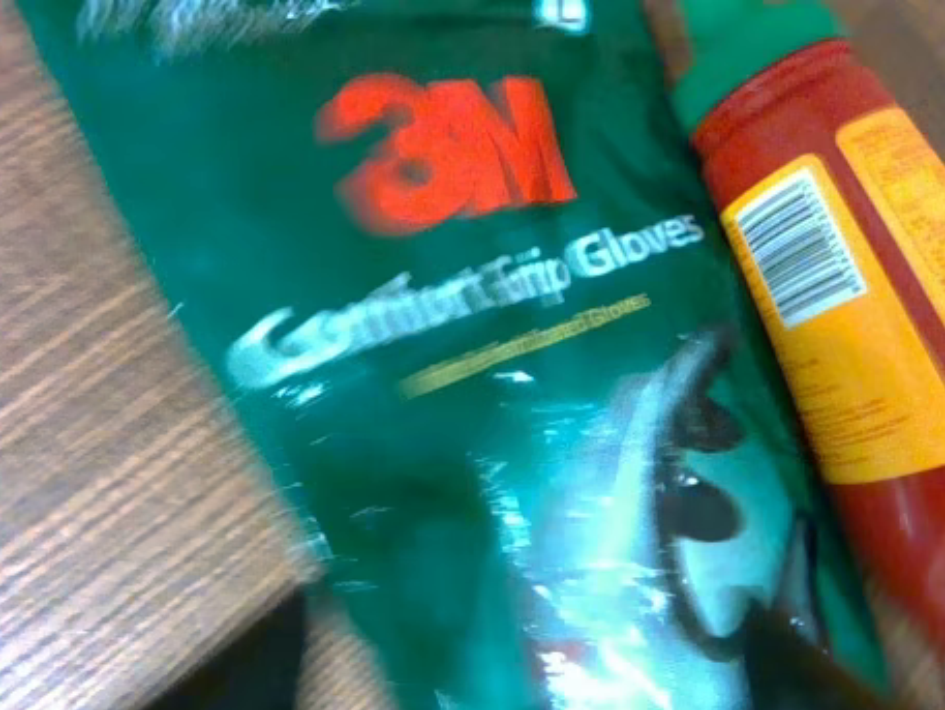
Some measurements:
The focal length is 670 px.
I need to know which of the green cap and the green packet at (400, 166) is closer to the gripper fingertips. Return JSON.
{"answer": "green packet"}

